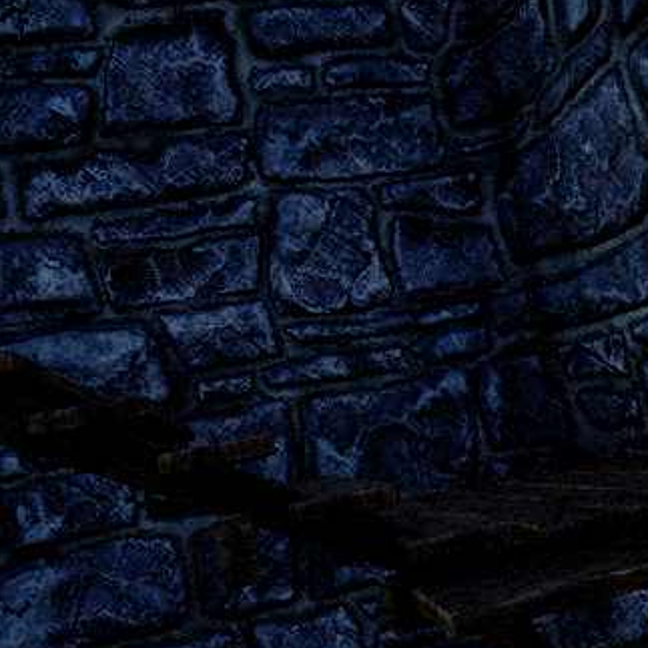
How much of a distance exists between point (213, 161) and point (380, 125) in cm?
111

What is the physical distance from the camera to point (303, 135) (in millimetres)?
4330

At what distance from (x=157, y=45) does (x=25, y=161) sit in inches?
43.3

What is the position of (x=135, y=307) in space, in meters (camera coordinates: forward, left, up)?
(3.95, 1.12, 0.07)

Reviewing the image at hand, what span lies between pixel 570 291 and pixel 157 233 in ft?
8.38

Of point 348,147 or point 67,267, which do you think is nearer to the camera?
point 67,267

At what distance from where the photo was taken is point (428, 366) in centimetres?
410

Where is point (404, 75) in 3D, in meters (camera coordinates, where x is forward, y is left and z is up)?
(4.52, -0.55, 1.62)

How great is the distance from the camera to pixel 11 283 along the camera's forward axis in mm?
3891

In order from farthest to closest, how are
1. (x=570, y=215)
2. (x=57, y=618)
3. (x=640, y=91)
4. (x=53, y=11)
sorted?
(x=53, y=11), (x=570, y=215), (x=57, y=618), (x=640, y=91)

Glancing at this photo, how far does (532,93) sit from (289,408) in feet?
8.09

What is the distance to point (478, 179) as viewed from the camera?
14.4ft

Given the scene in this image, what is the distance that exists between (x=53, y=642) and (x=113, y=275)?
214 centimetres

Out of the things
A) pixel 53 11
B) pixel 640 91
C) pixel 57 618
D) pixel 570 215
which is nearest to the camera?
pixel 640 91

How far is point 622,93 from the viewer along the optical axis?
10.9 feet

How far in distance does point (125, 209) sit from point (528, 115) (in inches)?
101

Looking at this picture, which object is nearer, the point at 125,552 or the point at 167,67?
the point at 125,552

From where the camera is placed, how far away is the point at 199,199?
4147 millimetres

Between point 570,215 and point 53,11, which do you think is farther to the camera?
point 53,11

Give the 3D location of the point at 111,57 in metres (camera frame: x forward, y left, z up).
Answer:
(4.28, 1.29, 1.60)

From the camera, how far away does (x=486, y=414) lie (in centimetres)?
407

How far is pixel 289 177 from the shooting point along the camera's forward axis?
14.0 ft

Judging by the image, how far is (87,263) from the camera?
3971mm
